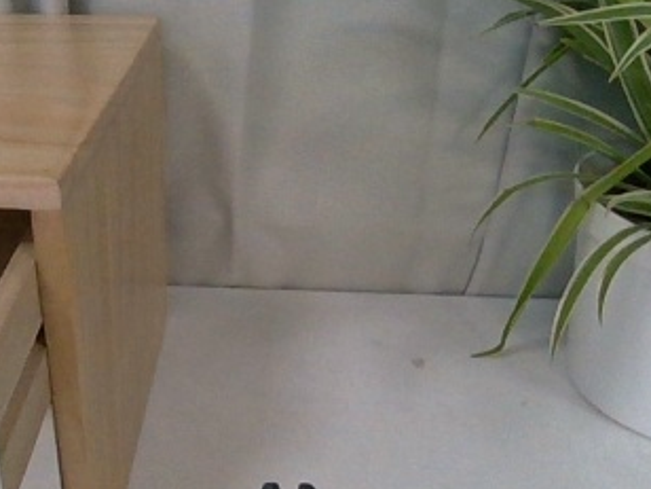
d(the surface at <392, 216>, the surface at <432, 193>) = 3.2 centimetres
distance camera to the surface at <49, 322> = 30.0 centimetres
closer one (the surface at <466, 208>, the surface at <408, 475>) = The surface at <408, 475>
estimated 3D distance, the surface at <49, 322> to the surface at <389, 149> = 33.6 centimetres
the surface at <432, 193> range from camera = 60.8 centimetres
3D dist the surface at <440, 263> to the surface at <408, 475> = 20.2 centimetres
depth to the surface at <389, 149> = 58.9 centimetres
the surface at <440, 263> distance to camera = 63.6 centimetres
